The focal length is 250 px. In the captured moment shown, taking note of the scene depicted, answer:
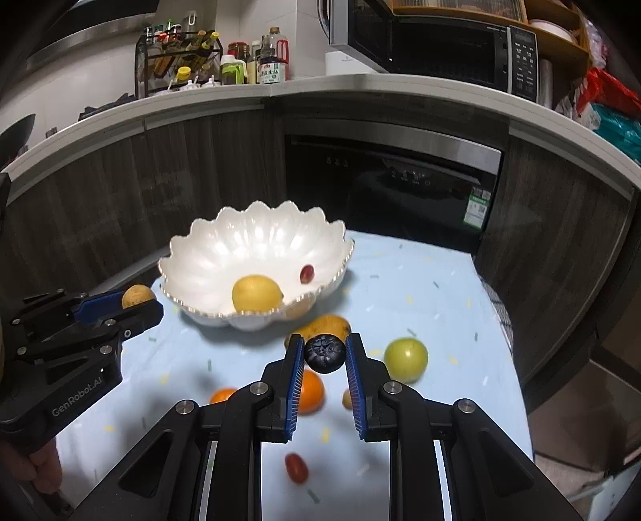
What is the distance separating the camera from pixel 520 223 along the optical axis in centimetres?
36.8

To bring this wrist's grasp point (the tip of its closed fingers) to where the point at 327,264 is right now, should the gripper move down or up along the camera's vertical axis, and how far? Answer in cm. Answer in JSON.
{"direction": "up", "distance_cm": 5.5}

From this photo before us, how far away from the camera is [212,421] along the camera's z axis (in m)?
0.06

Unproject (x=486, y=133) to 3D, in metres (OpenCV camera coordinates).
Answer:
(0.308, -0.270, 0.330)

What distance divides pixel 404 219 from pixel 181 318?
1.656ft

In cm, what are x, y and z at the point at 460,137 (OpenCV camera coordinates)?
(26.8, -27.2, 36.9)

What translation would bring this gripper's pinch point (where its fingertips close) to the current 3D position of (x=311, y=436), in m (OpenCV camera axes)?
(-0.013, 0.113, 0.068)

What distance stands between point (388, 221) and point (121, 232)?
0.66m

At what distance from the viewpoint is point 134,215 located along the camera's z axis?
1.463 ft

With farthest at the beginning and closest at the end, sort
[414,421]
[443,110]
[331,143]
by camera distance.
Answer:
[331,143], [443,110], [414,421]

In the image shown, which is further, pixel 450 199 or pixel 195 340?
pixel 450 199

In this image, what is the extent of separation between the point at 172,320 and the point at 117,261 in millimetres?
342

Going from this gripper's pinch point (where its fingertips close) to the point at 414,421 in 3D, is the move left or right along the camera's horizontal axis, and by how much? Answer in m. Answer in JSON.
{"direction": "right", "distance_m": 0.024}

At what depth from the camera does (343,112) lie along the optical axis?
49.9 cm

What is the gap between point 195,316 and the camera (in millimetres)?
242

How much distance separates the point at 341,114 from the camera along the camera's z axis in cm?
50.3

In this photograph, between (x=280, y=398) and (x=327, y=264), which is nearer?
(x=280, y=398)

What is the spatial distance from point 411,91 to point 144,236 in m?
0.68

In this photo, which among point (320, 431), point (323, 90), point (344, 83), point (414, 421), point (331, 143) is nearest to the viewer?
point (414, 421)

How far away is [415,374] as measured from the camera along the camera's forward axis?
22.1 cm

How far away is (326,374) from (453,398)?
0.14 metres

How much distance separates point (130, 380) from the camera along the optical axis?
0.707 feet

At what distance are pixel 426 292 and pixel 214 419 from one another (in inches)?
13.76

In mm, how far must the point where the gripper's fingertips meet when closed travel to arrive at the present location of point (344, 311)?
200

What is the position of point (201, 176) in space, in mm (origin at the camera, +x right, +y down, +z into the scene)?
(-320, -262, 553)

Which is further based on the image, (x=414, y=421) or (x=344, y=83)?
(x=344, y=83)

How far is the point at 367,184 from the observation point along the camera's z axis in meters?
0.57
